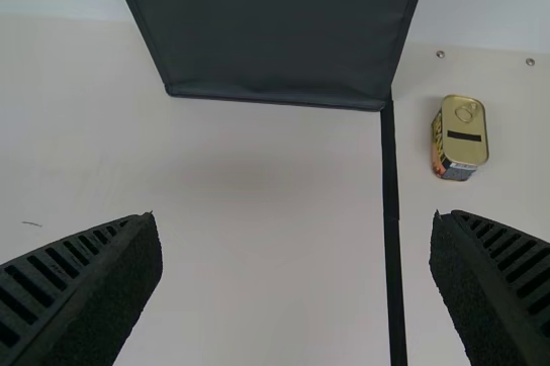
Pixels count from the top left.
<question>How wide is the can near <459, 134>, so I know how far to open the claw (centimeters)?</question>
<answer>Approximately 6.5 cm</answer>
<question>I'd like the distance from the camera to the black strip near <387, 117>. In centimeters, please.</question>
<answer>Approximately 54.0 cm</answer>
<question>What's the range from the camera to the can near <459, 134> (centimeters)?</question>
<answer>Approximately 47.9 cm</answer>
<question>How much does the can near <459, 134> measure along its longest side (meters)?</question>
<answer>Approximately 0.108 m</answer>
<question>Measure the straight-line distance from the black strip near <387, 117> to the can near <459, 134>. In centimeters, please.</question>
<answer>Approximately 10.4 cm</answer>
